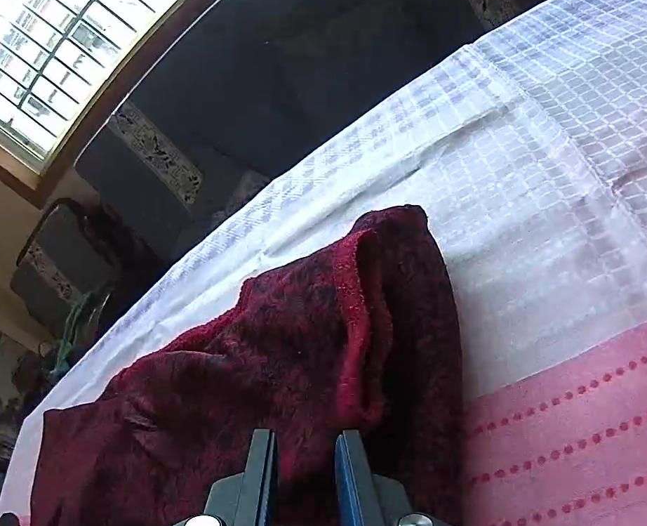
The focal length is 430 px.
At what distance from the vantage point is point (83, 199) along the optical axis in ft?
4.80

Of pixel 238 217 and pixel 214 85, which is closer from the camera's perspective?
pixel 238 217

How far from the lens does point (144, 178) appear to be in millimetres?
1255

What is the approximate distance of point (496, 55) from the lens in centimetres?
32.7

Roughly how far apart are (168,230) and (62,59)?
87.4cm

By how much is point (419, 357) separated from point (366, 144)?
0.25m

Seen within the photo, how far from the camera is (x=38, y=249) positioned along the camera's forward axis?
4.619ft

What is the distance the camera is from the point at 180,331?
37.9cm

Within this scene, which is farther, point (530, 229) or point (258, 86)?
point (258, 86)

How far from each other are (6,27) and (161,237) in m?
1.15

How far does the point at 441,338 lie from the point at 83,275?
1578 millimetres

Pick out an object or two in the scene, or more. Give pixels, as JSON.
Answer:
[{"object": "garment", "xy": [276, 361]}]

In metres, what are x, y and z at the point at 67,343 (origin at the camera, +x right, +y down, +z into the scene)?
(-0.789, 0.225, 1.146)

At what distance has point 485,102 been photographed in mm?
293

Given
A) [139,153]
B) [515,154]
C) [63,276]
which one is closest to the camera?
[515,154]

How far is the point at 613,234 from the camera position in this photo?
0.532ft

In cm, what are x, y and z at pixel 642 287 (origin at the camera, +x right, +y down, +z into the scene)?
(12.8, 0.4, 13.9)

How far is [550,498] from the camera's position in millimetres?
116
